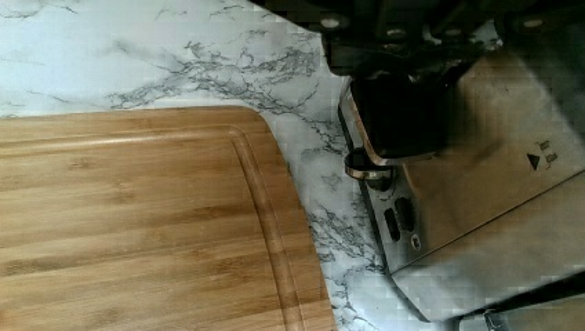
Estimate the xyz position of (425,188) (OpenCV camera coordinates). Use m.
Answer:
(0.055, 0.012, 0.185)

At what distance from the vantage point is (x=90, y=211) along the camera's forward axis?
8.59 inches

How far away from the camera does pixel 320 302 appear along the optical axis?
8.71 inches

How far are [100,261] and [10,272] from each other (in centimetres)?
3.9

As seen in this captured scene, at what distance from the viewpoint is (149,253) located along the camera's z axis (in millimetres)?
215

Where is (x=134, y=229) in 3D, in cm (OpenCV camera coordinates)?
(-8.4, 3.5, 21.9)

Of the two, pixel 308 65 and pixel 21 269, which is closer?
pixel 21 269

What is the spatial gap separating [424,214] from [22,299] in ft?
0.612

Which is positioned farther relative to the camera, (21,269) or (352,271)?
(352,271)

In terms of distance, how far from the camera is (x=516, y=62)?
0.131 metres

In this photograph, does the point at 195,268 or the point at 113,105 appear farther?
the point at 113,105

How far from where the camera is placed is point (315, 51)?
1.046ft

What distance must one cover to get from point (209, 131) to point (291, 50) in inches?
4.02

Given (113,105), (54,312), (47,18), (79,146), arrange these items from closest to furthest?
(54,312) < (79,146) < (113,105) < (47,18)

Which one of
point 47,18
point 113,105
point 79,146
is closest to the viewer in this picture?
point 79,146

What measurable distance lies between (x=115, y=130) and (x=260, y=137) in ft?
0.268

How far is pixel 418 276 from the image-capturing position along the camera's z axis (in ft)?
0.660

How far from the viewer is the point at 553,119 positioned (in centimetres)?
12.2

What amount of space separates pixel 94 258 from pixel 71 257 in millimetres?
11

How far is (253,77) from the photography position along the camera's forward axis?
0.298 meters

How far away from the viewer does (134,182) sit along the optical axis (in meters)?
0.229

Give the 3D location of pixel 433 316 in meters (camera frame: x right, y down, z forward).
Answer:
(0.066, 0.077, 0.210)

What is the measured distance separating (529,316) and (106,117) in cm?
23.0
